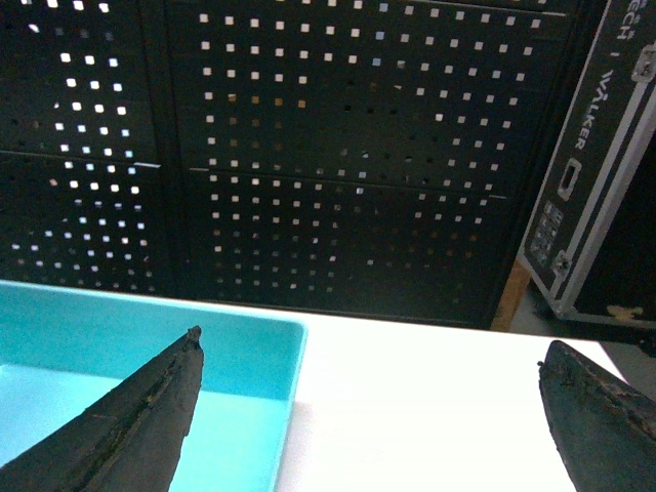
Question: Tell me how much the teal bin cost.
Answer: Can't tell from the photo.

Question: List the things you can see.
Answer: A teal bin, a white surface, black perforated panels, a grey metal piece with lettering on it, and two dark gripper fingers.

Question: depth of the surface at (x=451, y=146)
Answer: 68.5cm

Question: Given 130cm, is the surface at (x=197, y=87) nearer the camera than that?
Answer: yep

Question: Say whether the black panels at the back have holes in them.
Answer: Yes, they have rows of small holes.

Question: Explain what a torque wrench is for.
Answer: It tightens a bolt or nut to a specific torque.

Question: Quick one: the surface at (x=246, y=183) or the surface at (x=571, y=462), which is farther out from the camera?
Answer: the surface at (x=246, y=183)

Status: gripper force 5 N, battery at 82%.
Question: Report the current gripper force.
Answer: 5 N

Question: Find the depth of the point at (x=599, y=174).
Answer: 129.9cm

